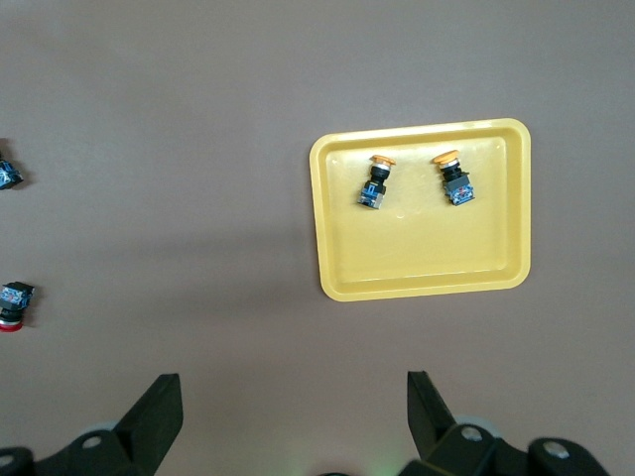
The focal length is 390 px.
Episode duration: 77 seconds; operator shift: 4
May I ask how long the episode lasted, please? The episode lasted 77 seconds.
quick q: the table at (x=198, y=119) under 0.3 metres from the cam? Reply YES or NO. NO
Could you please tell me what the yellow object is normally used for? It is a tray, normally used for holding or carrying small items.
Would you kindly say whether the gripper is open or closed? It is open.
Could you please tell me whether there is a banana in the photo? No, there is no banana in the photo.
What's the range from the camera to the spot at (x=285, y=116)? about 0.595 metres
